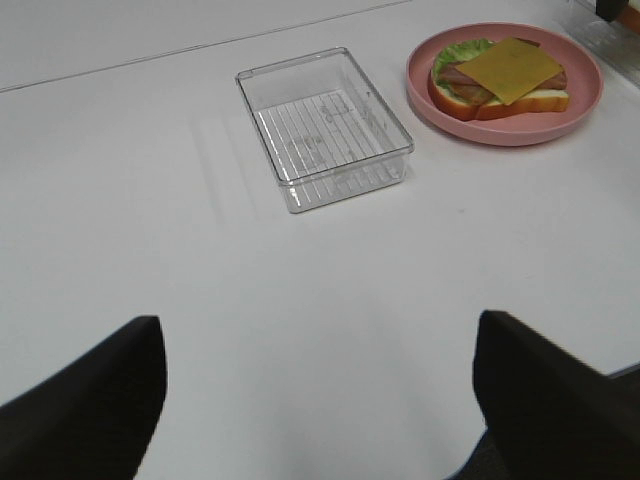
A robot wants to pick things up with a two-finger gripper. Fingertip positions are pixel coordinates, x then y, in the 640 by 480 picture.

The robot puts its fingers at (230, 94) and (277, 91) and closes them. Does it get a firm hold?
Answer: No

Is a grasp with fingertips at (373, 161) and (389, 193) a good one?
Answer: Yes

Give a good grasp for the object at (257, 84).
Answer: [[356, 125], [400, 117]]

